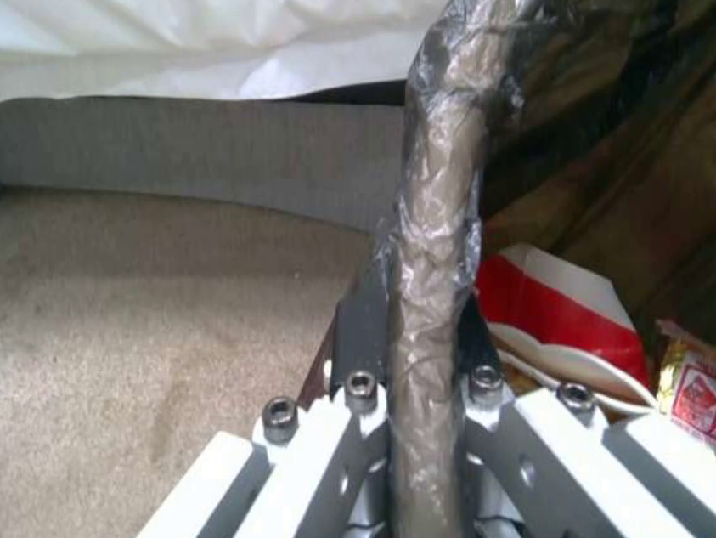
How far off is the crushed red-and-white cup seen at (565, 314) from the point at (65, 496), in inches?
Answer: 18.9 in
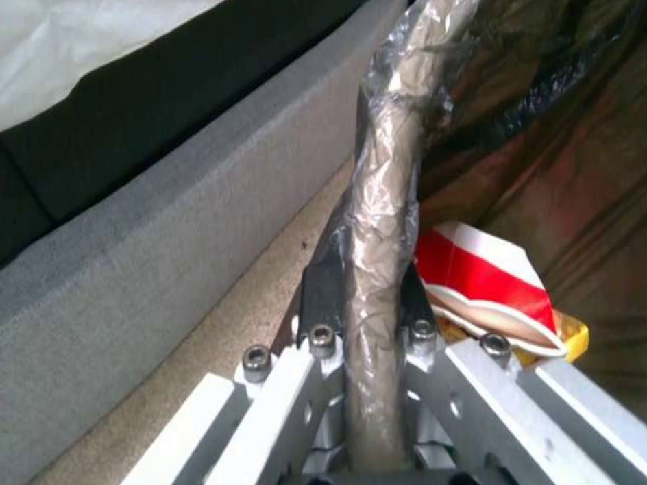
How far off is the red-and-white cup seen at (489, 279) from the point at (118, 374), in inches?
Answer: 15.8 in
